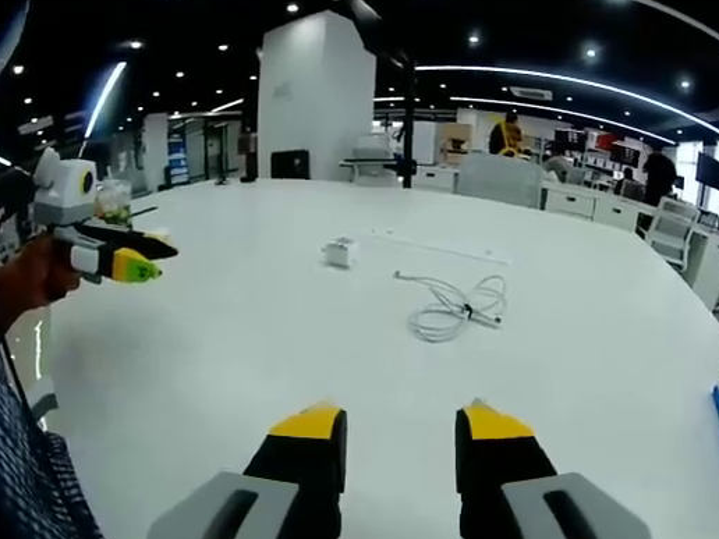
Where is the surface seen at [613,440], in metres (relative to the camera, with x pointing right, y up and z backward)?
(0.181, -0.131, -0.127)

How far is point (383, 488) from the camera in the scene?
0.137m

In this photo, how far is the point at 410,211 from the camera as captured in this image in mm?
770

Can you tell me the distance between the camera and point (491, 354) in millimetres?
242

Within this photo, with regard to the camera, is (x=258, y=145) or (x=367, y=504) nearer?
(x=367, y=504)

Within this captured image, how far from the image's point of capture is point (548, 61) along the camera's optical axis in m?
3.021

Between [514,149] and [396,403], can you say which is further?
[514,149]

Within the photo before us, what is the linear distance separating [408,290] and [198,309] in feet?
0.862

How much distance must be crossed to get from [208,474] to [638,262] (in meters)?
0.798

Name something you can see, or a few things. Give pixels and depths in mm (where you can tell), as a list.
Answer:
- small white charger adapter (337,251): 418 mm
- loosely coiled white Type-C cable (453,308)

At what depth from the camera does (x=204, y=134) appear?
215.31 inches

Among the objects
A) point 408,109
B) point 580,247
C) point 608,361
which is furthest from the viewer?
point 408,109

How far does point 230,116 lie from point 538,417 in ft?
23.637

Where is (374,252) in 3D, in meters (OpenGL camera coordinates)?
(0.024, 0.027, -0.482)

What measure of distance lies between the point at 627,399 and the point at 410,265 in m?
0.340

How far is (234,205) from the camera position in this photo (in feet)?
2.864

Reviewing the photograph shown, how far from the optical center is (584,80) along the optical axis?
2945 mm

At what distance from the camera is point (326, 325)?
0.296 m
